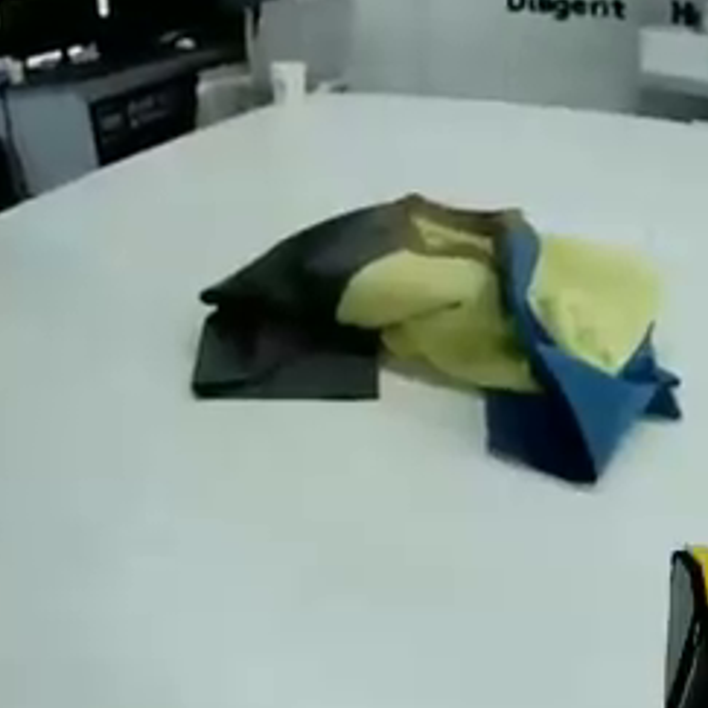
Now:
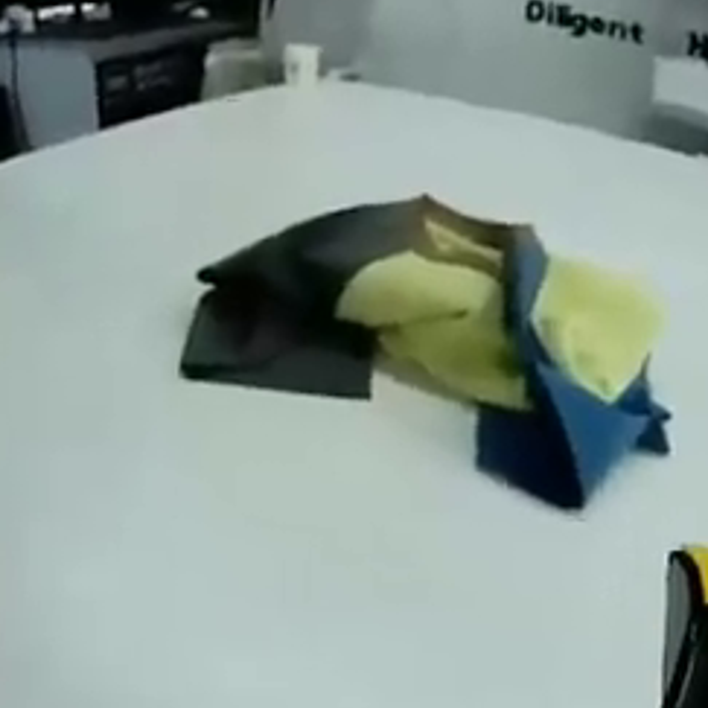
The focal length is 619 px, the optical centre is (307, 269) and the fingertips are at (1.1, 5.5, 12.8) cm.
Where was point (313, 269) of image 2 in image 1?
[311, 278]
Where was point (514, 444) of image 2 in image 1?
[523, 425]
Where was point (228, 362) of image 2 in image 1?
[237, 378]
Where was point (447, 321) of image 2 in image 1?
[444, 314]
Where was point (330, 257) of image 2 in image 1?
[327, 265]
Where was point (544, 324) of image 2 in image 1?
[542, 305]
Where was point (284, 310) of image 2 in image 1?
[286, 321]
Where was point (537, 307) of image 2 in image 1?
[533, 289]
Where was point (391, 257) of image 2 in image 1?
[386, 258]
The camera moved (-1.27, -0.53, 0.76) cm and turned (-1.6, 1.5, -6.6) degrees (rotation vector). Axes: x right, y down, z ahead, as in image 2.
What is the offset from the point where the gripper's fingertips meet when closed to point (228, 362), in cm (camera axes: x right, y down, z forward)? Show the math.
In image 1: (237, 378)
Lens distortion: too large to triangulate
Depth ≈ 34.5 cm
Right of the camera ≈ -4.5 cm
Down from the camera ≈ 5.3 cm
From the fingertips = (right, down, depth) − fingertips = (-4.5, 5.3, 34.5) − (1.1, 5.5, 12.8) = (-5.6, -0.2, 21.7) cm
Would closing now pinch that exact spot? no
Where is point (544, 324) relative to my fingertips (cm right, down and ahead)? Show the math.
In image 1: (542, 305)
Lens distortion: too large to triangulate
Depth ≈ 33.0 cm
Right of the camera ≈ 13.4 cm
Down from the camera ≈ 3.1 cm
From the fingertips = (right, down, depth) − fingertips = (13.4, 3.1, 33.0) − (1.1, 5.5, 12.8) = (12.3, -2.4, 20.2) cm
Would closing now pinch that exact spot? no
